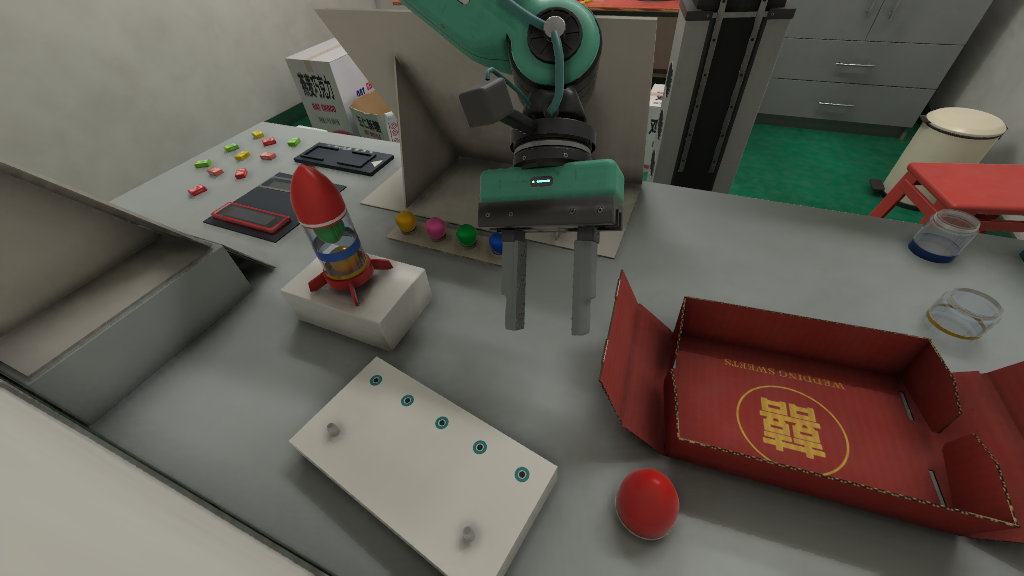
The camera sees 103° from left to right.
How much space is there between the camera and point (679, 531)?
12.54 inches

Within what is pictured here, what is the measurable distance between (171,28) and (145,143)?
627 mm

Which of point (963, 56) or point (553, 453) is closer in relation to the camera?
point (553, 453)

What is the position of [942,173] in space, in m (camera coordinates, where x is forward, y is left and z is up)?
(1.314, -1.375, 0.366)

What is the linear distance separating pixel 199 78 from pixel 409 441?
2969 millimetres

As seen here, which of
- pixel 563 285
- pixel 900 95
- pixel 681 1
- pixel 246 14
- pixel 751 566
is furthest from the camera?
pixel 246 14

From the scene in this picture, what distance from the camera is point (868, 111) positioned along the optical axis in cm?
226.0

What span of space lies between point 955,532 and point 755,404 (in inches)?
5.75

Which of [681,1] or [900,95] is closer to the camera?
[681,1]

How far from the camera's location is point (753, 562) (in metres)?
0.302

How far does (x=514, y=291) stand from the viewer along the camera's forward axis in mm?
341

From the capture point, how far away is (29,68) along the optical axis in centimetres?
177.4

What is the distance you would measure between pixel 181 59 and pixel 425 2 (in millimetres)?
2812

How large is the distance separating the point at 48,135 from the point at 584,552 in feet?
9.243

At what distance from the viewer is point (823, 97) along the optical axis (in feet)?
7.538

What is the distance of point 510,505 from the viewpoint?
31.3cm

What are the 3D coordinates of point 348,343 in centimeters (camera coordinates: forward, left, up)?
(47.0, 18.7, -6.3)

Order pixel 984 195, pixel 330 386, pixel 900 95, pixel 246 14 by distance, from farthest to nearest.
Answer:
pixel 246 14 → pixel 900 95 → pixel 984 195 → pixel 330 386

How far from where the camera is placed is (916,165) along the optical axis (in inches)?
53.42

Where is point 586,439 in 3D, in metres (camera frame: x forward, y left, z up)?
(0.374, -0.068, -0.138)

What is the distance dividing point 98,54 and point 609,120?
8.818 ft

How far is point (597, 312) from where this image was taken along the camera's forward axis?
18.96 inches

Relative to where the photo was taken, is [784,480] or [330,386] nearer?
[784,480]
